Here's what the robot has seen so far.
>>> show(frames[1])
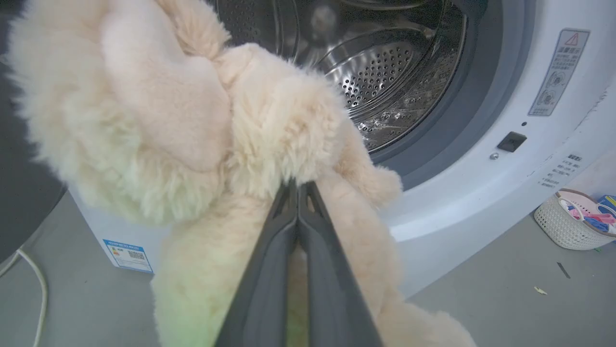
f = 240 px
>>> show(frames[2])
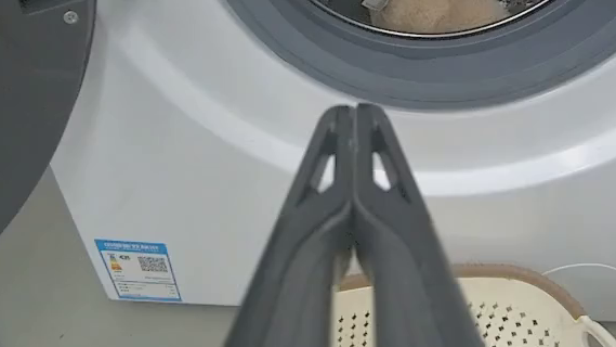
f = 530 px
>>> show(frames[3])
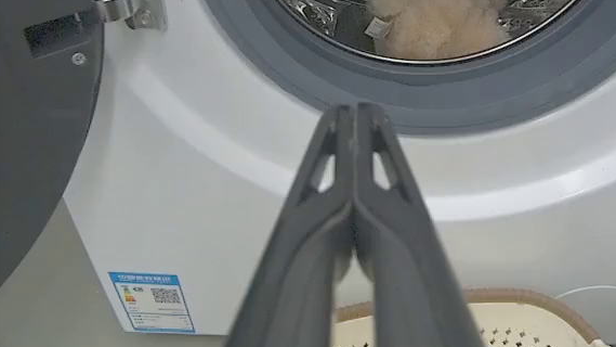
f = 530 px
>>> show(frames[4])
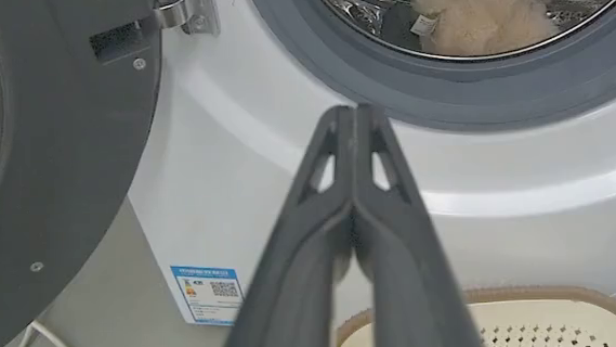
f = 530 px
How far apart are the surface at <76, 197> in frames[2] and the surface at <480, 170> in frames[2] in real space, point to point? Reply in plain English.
Straight-line distance, the surface at <76, 197> in frames[2] to the surface at <480, 170> in frames[2]: 0.360 meters.
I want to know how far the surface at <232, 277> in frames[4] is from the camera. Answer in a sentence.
The picture puts the surface at <232, 277> in frames[4] at a depth of 0.580 meters.
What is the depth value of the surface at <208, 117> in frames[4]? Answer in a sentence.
The surface at <208, 117> in frames[4] lies at roughly 0.426 meters from the camera.
